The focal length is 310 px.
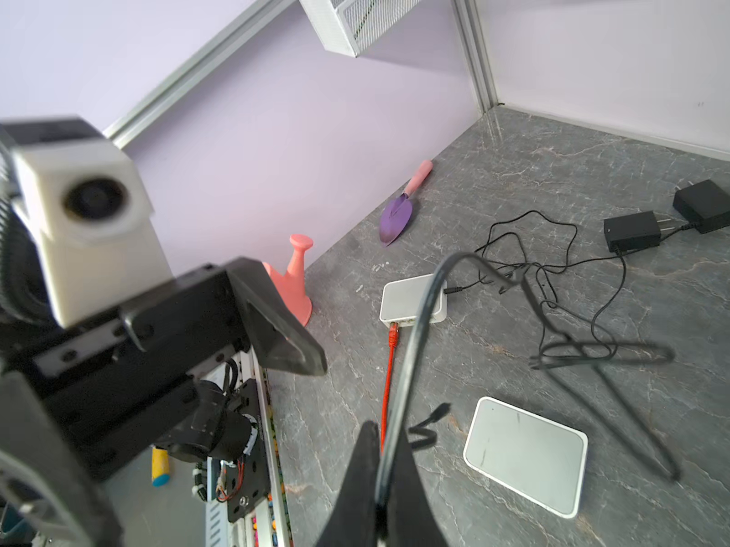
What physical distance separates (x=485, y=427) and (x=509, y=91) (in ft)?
2.130

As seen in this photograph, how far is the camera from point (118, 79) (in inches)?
18.67

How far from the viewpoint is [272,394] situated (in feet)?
1.821

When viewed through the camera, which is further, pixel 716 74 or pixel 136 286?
pixel 716 74

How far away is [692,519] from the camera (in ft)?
0.774

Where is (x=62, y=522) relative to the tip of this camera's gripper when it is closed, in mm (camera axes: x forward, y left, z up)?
(4, 94, -23)

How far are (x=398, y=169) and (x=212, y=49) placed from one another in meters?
0.414

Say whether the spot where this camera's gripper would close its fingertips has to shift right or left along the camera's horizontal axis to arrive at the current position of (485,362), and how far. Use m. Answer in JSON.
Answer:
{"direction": "right", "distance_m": 0.151}

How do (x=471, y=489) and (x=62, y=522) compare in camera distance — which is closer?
(x=62, y=522)

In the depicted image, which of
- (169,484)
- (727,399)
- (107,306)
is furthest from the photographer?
(169,484)

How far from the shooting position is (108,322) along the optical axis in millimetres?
163

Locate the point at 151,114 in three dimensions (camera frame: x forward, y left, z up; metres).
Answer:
(0.493, 0.334, 0.235)

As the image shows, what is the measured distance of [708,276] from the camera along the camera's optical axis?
0.308 metres

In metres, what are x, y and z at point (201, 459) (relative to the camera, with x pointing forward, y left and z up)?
(0.436, 0.219, -0.235)

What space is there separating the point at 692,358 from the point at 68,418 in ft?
1.549

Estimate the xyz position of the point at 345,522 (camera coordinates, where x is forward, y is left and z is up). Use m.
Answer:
(0.060, 0.004, -0.044)

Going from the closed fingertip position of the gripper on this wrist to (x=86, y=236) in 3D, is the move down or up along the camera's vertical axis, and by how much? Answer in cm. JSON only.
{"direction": "up", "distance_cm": 6.2}

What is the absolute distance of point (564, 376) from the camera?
33.3 centimetres

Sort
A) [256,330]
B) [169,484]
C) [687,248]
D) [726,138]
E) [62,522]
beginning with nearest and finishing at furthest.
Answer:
[62,522], [256,330], [687,248], [726,138], [169,484]

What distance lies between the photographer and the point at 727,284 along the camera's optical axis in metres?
0.296

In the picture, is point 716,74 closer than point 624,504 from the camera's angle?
No

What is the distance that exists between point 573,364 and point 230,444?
0.478 m

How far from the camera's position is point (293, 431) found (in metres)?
0.489

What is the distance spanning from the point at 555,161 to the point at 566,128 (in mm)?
81

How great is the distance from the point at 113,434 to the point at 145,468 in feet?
1.994

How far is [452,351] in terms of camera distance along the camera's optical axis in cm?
41.8

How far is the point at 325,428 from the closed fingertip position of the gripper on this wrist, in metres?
0.404
